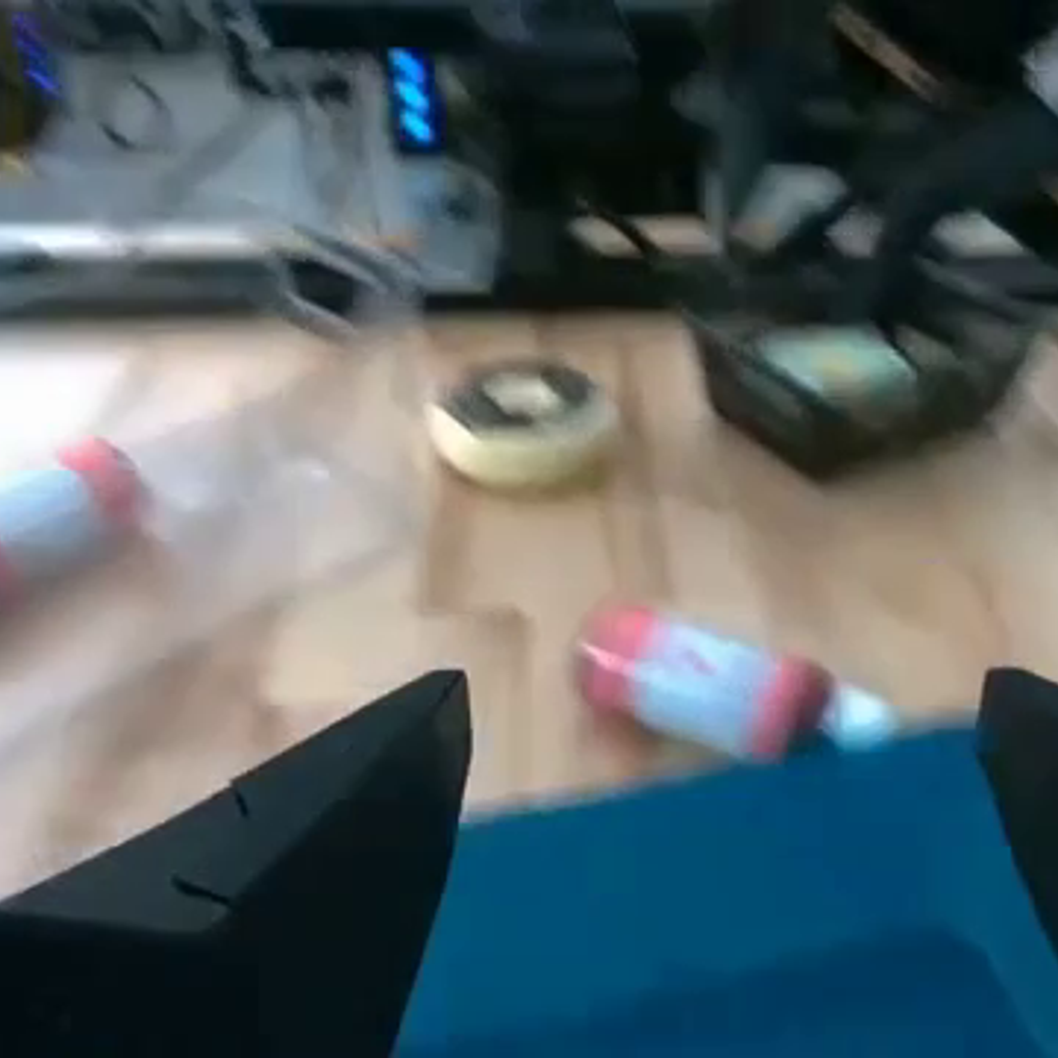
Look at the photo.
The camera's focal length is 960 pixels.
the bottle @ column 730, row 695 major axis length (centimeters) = 7.7
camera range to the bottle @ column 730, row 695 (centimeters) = 28.1
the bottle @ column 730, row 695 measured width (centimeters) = 3.3
